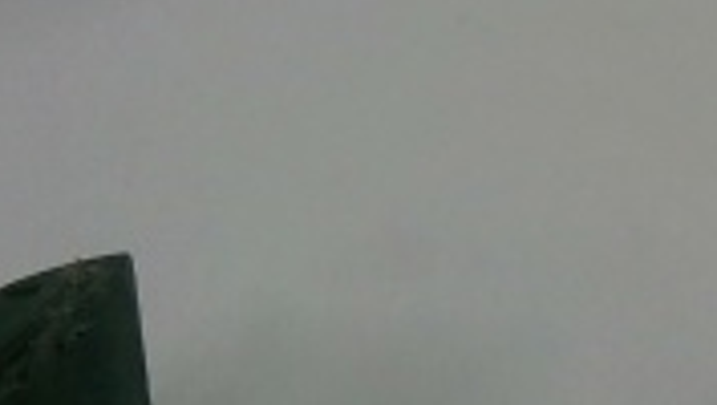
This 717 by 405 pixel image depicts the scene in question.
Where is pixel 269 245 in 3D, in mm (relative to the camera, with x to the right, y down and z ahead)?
(-17, 9, 181)

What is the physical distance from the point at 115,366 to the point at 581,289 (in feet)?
0.373

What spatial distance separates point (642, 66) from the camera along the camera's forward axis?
0.225 m

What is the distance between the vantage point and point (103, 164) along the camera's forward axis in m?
0.195

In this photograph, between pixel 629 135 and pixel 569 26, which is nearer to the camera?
pixel 629 135

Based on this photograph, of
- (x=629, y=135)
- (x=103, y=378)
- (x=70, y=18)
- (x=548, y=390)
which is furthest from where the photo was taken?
(x=70, y=18)

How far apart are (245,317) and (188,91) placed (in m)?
0.066

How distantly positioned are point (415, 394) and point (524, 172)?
0.064 meters

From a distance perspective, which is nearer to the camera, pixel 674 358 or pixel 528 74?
pixel 674 358

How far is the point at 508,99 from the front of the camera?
0.704ft

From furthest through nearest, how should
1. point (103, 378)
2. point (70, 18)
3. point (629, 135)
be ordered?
point (70, 18), point (629, 135), point (103, 378)

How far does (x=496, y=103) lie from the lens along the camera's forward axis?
213 mm

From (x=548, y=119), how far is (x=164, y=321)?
101 millimetres

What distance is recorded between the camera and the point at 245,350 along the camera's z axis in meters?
0.164

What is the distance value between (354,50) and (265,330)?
0.086m

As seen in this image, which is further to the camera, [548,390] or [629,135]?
[629,135]

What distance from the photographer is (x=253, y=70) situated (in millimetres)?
218

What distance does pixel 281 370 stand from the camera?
0.161 m

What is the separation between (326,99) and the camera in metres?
0.212

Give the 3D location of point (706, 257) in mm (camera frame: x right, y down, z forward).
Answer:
(76, 12, 182)

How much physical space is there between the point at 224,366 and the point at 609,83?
0.121 meters

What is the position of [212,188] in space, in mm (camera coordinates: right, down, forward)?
(-29, -3, 191)

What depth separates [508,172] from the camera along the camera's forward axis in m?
0.197
